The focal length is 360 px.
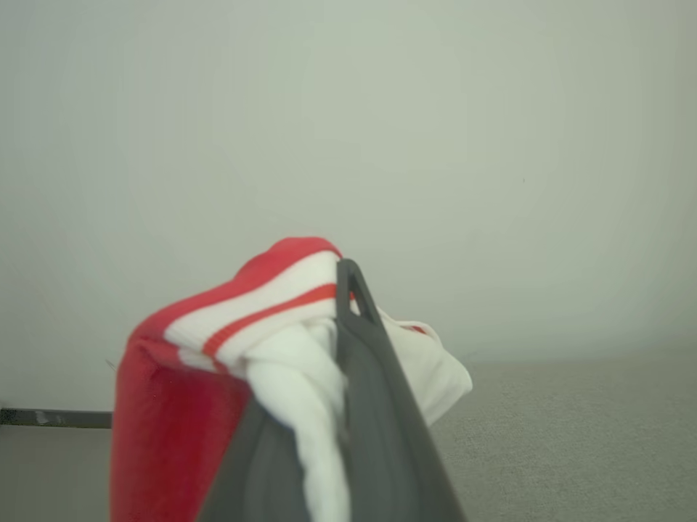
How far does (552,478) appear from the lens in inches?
13.74

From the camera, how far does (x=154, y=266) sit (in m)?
0.748

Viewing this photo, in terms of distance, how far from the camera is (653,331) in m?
0.850

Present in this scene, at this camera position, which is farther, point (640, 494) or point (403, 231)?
point (403, 231)

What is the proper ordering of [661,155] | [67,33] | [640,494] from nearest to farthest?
[640,494] → [67,33] → [661,155]

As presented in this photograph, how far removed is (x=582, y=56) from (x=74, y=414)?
4.414 ft

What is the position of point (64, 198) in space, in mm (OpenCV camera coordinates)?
(-583, -131, 698)

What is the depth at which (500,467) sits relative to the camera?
360mm

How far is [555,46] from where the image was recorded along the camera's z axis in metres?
0.674

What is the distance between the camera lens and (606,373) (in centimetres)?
53.7

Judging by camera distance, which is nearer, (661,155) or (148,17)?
(148,17)

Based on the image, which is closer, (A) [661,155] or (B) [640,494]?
(B) [640,494]

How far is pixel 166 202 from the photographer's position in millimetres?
713

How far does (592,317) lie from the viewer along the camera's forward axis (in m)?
0.832

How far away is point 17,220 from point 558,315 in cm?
118.8

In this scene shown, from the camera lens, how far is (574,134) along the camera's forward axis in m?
0.721

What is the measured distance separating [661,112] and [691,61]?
0.312 feet

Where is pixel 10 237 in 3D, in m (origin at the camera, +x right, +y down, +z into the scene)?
(-0.727, -0.054, 0.710)

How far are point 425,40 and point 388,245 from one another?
1.198 feet

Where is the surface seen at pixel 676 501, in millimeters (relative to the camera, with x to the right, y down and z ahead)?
(303, 222, 326)

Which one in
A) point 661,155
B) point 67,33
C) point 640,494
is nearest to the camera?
point 640,494

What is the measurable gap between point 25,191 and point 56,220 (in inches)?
3.24

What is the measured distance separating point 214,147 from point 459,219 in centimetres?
50.0
